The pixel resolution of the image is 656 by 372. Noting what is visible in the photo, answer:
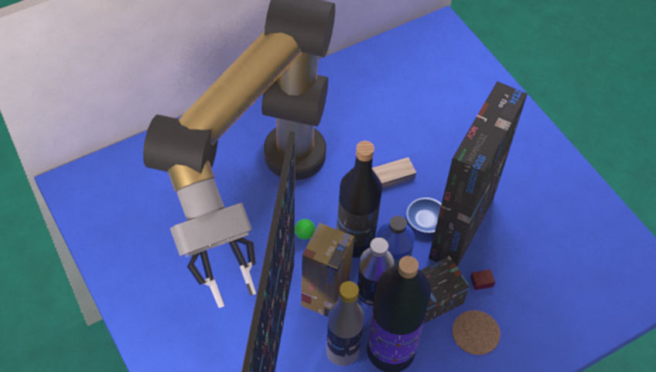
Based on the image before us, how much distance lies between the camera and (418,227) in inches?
72.36

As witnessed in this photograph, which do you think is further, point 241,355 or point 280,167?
point 280,167

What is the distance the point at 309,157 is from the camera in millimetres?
1890

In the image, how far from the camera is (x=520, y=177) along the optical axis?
1922mm

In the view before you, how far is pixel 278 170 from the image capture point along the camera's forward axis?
74.12 inches

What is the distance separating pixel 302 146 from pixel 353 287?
1.408ft

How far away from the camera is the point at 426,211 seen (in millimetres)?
1863

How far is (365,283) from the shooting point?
5.486 ft

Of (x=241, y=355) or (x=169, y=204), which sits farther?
(x=169, y=204)

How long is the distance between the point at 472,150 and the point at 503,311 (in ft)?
1.202

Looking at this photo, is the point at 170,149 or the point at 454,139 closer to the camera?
the point at 170,149

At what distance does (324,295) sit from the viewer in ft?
5.474

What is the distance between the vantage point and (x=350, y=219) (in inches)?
66.80

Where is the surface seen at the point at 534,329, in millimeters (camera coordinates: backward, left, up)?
(-1730, -379, -264)

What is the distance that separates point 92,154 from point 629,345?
1.459 metres

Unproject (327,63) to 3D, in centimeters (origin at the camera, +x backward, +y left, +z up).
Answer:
(-207.9, 0.1, 26.9)

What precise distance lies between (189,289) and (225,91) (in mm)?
387

